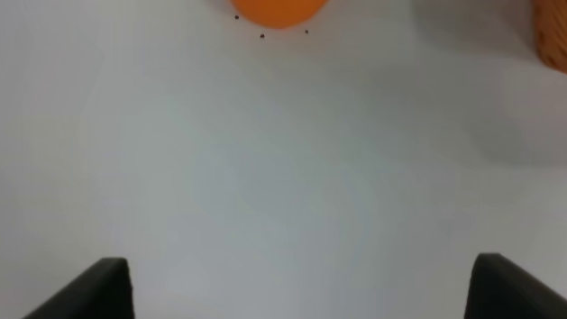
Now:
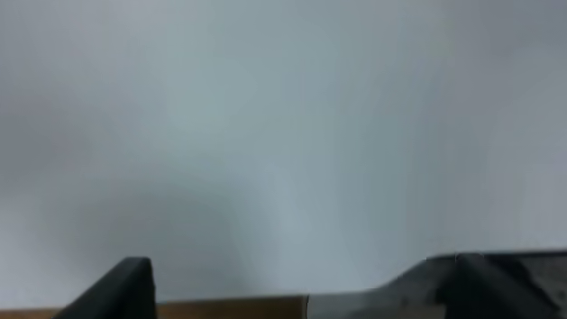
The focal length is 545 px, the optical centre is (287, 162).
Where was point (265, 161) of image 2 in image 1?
[249, 306]
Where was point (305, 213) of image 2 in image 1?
out of view
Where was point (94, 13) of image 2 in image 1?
[112, 170]
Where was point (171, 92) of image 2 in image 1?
[170, 239]
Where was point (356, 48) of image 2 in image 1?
[332, 209]
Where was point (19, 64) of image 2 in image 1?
[40, 210]
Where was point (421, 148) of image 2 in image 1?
[389, 299]
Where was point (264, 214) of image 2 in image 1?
out of view
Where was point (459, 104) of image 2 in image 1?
[420, 261]
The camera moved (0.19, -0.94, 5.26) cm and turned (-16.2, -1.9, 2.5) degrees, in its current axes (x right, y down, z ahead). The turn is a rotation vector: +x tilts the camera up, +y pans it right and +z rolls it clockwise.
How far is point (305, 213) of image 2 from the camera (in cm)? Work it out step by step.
Match in image 1: out of view, so can't triangulate
Estimated depth ≈ 36.4 cm
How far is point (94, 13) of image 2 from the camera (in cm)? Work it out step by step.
Match in image 1: (112, 170)
Lens distortion: small
Without the rotation = (112, 170) rotated by (16.2, 1.9, -2.5) degrees = (123, 21)
Shift in x = 123 - 94 = 29 px
Pixels from centre = 123 - 287 = -164 px
Depth = (focal length · move right - pixels from centre · move ahead) / shift = (545 · 0.19 - (-164) · 5.26) / 29 = (103.55 - (-862.64)) / 29 = 966.19 / 29 = 33.3 cm
